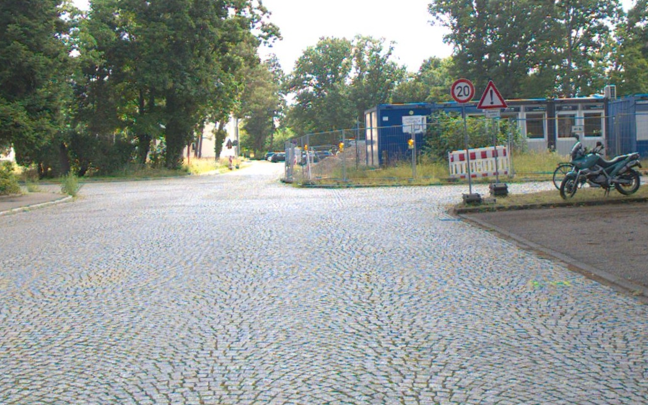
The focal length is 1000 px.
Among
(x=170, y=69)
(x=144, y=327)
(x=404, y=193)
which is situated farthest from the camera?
(x=170, y=69)

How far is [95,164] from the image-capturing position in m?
70.7

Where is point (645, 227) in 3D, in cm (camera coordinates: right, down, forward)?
(556, 41, 1747)

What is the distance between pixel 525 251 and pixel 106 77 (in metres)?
59.4

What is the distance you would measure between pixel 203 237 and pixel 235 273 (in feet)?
17.2

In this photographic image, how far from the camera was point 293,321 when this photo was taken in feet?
29.4

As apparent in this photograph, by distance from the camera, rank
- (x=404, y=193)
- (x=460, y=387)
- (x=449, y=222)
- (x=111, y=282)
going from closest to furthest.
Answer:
(x=460, y=387), (x=111, y=282), (x=449, y=222), (x=404, y=193)

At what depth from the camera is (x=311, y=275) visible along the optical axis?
1211cm

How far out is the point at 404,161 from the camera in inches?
1638

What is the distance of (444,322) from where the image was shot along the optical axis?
8936 millimetres

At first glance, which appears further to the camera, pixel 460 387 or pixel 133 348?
pixel 133 348

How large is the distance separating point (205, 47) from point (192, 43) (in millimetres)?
1054

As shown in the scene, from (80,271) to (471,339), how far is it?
629 centimetres

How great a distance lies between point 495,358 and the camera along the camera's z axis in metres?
7.41

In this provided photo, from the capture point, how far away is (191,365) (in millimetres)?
7229

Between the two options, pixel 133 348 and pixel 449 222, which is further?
pixel 449 222

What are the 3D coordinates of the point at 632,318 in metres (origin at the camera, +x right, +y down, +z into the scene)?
(2.80, 1.00, 9.21)

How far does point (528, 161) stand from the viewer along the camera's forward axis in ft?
121

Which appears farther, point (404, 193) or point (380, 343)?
point (404, 193)

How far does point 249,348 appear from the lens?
778 centimetres

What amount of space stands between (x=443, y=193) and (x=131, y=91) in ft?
160

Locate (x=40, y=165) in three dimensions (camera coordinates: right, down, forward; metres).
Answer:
(-19.52, -2.47, 68.44)

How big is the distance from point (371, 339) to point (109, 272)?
5.44 metres
